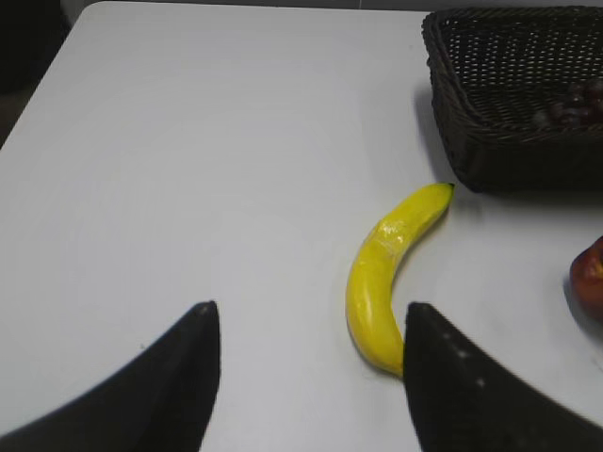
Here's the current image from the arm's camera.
Where does the banana sit laterally compared with the fingertips? Use cm. Roughly is fine. Use a full sentence.
The side-to-side move that centers the gripper on the banana is 6 cm to the right.
